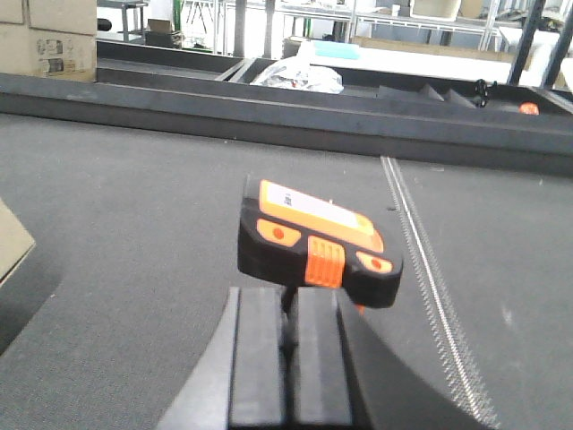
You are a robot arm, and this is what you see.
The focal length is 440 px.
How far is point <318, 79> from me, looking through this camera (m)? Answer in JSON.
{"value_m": 1.490}

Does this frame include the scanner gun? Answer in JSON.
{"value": true}

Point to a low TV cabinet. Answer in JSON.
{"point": null}

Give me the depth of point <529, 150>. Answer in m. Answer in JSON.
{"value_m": 0.806}

